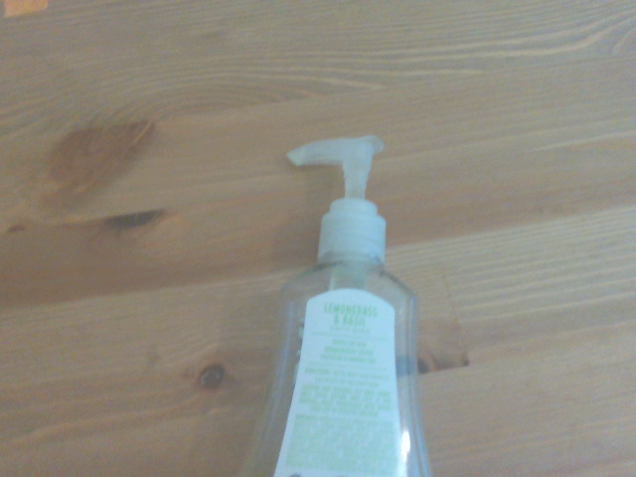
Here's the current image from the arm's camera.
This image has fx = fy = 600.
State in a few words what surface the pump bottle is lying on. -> A wooden surface
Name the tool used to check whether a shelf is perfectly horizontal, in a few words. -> A spirit level
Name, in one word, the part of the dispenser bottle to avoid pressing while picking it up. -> Pump
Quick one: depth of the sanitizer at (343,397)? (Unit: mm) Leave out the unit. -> 218
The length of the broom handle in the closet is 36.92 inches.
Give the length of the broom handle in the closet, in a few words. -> 36.92 inches
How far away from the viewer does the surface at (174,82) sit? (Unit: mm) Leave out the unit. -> 300
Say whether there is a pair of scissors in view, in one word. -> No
